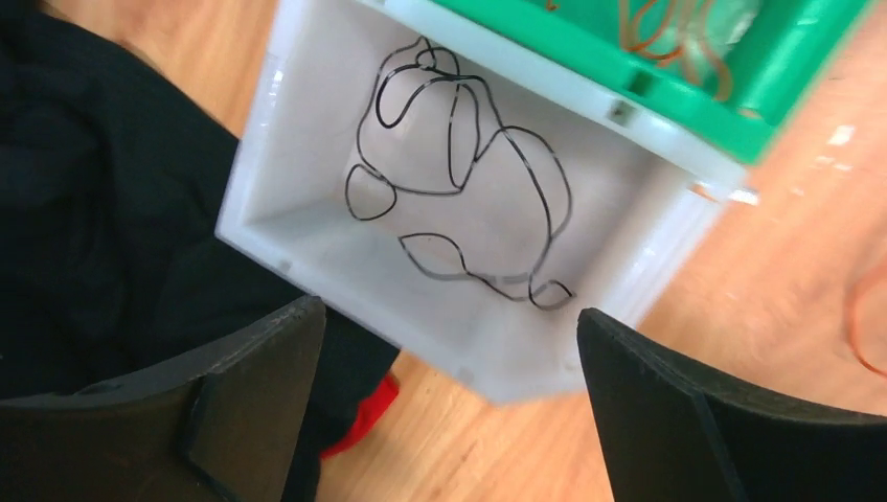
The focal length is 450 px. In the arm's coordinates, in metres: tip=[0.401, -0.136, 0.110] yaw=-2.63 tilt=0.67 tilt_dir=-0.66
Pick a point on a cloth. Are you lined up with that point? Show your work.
Cloth: pixel (128, 288)
Spot straight below the gripper: (508, 245)
Offset right in the image ≈ -0.250 m
Offset up in the image ≈ -0.045 m
Image right, in the arm's axes = (cos(yaw), sin(yaw)) = (cos(-2.63), sin(-2.63)) = (-0.872, -0.490)
Image up, in the arm's axes = (-sin(yaw), cos(yaw)) = (0.490, -0.872)
Move = offset right * image right + offset up * image up = -0.250 * (-0.872, -0.490) + (-0.045) * (0.490, -0.872) = (0.196, 0.162) m
Target = tip + move = (0.401, -0.136) + (0.196, 0.162) = (0.597, 0.026) m
Distance to move = sqrt(0.196^2 + 0.162^2) = 0.254 m
Lined up (within 0.02 m)? 0.254 >= 0.02, so no
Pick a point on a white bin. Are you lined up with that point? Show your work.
White bin: pixel (500, 342)
Spot straight below the gripper: (508, 245)
Offset right in the image ≈ 0.008 m
Offset up in the image ≈ -0.033 m
Image right, in the arm's axes = (cos(yaw), sin(yaw)) = (cos(-2.63), sin(-2.63)) = (-0.872, -0.490)
Image up, in the arm's axes = (-sin(yaw), cos(yaw)) = (0.490, -0.872)
Move = offset right * image right + offset up * image up = 0.008 * (-0.872, -0.490) + (-0.033) * (0.490, -0.872) = (-0.023, 0.025) m
Target = tip + move = (0.401, -0.136) + (-0.023, 0.025) = (0.378, -0.111) m
Distance to move = sqrt((-0.023)^2 + 0.025^2) = 0.034 m
Lined up (within 0.02 m)? 0.034 >= 0.02, so no
